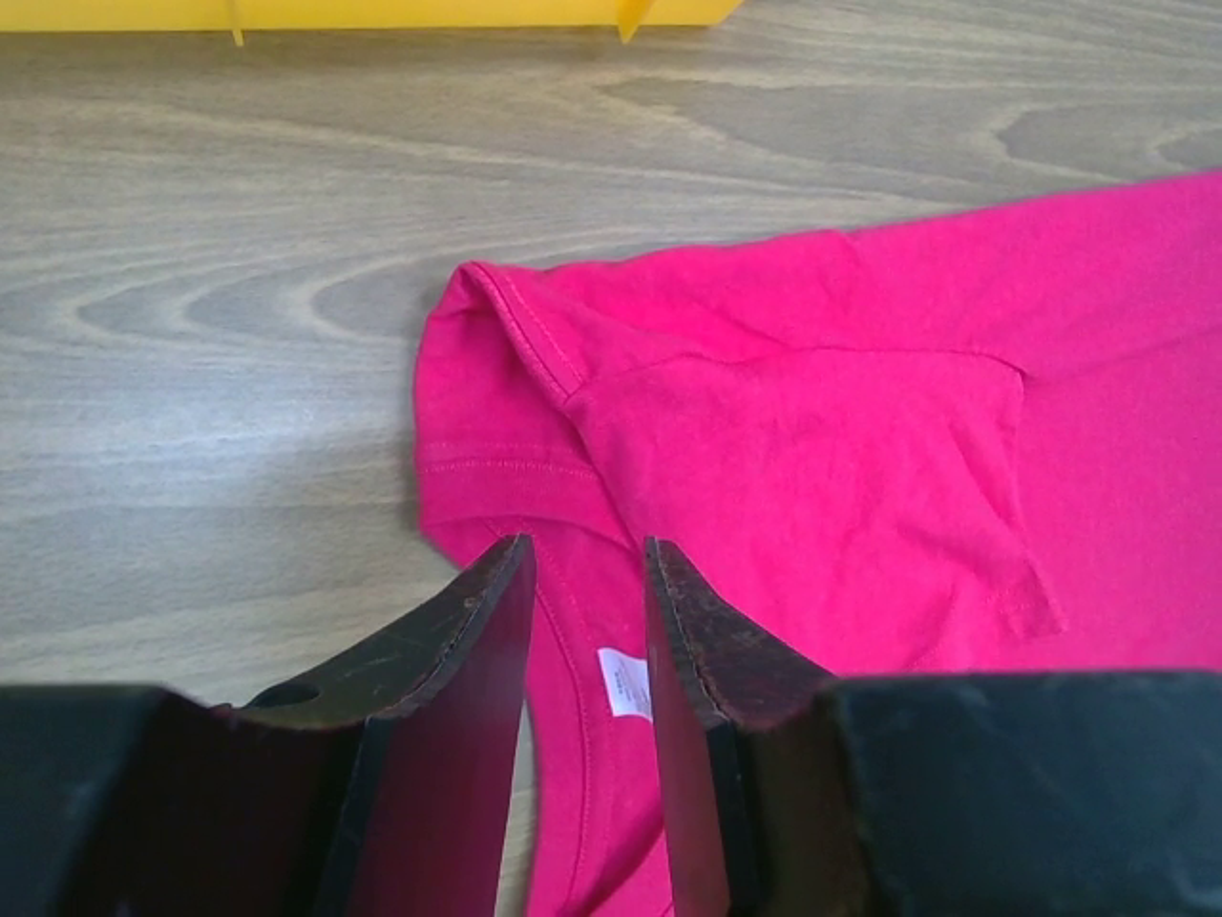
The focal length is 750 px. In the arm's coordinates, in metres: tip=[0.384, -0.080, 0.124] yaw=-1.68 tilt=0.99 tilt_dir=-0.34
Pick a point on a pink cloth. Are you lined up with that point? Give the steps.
Pink cloth: pixel (927, 440)
Where the gripper would land if lowered straight down: (489, 536)
Error right in the image ≈ 0.178 m
Error up in the image ≈ 0.038 m
Image right, in the arm's axes = (cos(yaw), sin(yaw)) = (cos(-1.68), sin(-1.68)) = (-0.109, -0.994)
Image up, in the arm's axes = (-sin(yaw), cos(yaw)) = (0.994, -0.109)
Move = error right × image right + error up × image up = 0.178 × (-0.109, -0.994) + 0.038 × (0.994, -0.109) = (0.018, -0.181) m
Goal = tip + move = (0.384, -0.080) + (0.018, -0.181) = (0.402, -0.261) m
Distance to move = √(0.018² + (-0.181)²) = 0.182 m
Lined up (within 0.02 m)? 0.182 ≥ 0.02, so no
